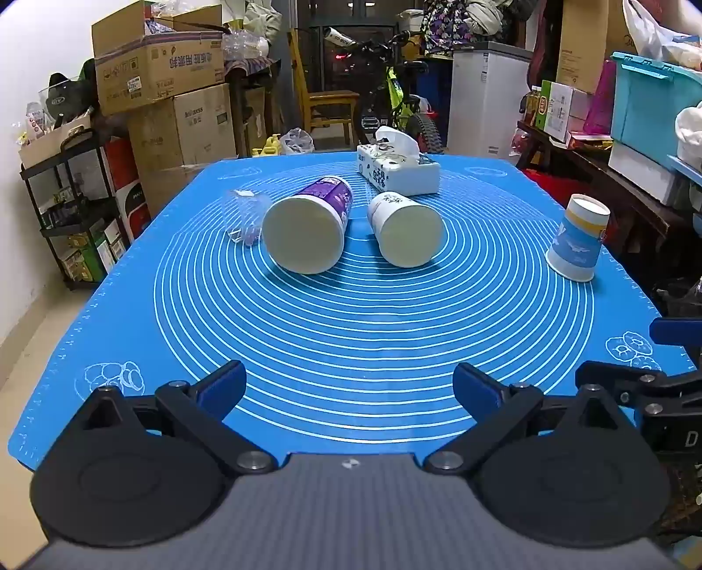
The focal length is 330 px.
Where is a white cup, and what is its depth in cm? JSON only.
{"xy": [406, 230], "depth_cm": 31.0}
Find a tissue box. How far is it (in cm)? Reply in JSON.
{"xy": [397, 169], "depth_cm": 44.3}
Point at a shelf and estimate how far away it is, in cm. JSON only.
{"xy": [75, 211], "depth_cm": 79.1}
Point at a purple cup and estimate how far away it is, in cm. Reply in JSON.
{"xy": [307, 228], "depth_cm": 29.9}
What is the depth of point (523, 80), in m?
1.170
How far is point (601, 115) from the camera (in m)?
0.700
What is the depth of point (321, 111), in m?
2.386
